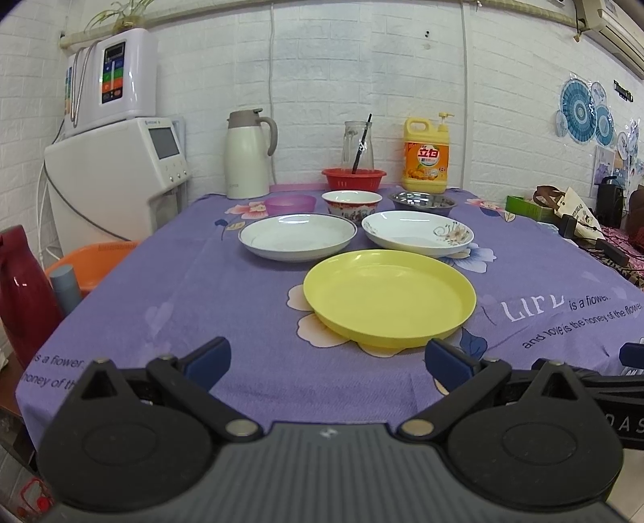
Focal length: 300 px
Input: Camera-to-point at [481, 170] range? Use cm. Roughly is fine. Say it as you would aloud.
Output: ninety-seven centimetres
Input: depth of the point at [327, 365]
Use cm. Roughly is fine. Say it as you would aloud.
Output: twenty-three centimetres
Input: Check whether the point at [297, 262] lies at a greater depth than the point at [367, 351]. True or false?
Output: true
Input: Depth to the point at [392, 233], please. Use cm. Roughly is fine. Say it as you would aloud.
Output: forty-eight centimetres
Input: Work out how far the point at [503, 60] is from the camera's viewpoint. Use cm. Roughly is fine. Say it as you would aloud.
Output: seventy-eight centimetres
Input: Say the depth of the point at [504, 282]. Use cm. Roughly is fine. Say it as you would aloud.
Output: thirty-four centimetres
